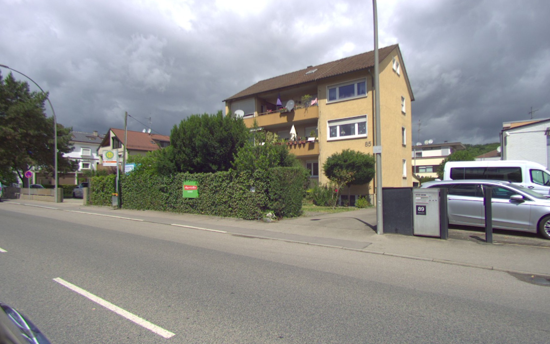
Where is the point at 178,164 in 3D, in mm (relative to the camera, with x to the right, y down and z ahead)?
(-4884, -345, 15597)

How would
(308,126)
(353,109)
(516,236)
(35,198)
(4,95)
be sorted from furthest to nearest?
(4,95)
(35,198)
(308,126)
(353,109)
(516,236)

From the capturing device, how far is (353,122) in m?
22.2

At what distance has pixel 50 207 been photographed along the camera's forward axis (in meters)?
19.8

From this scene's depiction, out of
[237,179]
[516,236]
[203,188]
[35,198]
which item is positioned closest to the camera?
[516,236]

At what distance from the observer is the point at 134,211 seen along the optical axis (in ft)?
53.9

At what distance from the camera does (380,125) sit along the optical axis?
2155 cm

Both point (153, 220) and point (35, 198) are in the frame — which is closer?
point (153, 220)

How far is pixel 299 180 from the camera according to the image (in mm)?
13082

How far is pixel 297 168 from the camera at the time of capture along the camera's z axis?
13.0 m

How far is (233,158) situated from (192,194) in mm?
2555

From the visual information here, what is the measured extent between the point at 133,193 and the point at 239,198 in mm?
8247

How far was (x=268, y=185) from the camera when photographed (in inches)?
479

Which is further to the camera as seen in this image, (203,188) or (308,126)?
(308,126)

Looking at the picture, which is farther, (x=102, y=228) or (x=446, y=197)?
(x=102, y=228)

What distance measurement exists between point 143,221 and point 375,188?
14.9 meters

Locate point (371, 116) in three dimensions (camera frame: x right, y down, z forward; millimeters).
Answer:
(6674, -3750, 21380)

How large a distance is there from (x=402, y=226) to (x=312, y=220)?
3.78 meters

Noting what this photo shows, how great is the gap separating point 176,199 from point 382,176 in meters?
14.0

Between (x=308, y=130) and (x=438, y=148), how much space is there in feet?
129

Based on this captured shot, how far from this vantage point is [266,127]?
27399 millimetres

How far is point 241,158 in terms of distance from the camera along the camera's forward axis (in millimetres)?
12485

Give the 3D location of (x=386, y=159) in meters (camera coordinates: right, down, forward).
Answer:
(8.00, -0.91, 22.27)
